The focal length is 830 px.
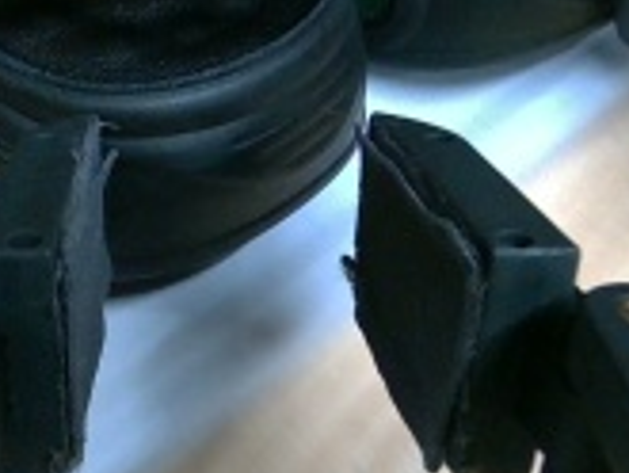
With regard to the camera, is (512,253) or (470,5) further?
(470,5)

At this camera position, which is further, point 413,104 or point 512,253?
point 413,104

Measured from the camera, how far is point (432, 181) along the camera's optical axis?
8.2cm

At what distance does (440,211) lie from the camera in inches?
3.11

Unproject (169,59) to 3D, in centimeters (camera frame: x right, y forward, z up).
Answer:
(-1.8, 10.2, 2.2)

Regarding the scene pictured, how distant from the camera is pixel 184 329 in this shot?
13.1 cm

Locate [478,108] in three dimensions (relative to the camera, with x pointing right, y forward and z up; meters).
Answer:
(0.032, 0.172, 0.026)

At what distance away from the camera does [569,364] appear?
7.2 centimetres

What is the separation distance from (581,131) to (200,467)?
0.103m

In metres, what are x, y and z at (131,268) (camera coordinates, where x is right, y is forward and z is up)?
(-0.023, 0.103, -0.004)

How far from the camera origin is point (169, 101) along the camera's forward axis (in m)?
0.096

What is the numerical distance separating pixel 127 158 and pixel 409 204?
35 mm

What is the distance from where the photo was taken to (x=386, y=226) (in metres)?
0.088

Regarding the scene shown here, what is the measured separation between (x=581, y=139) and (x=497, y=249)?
111 millimetres

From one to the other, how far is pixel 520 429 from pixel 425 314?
0.013m

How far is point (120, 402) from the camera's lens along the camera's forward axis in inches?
4.83

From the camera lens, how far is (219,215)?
0.105 metres

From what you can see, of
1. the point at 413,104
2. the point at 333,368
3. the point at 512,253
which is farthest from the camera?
the point at 413,104

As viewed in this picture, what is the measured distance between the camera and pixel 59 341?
7.0cm

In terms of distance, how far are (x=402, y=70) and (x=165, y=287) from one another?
0.225 ft

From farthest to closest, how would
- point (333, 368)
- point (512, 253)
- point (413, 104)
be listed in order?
point (413, 104)
point (333, 368)
point (512, 253)

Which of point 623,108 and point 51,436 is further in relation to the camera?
point 623,108

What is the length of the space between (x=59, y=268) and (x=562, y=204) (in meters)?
0.115
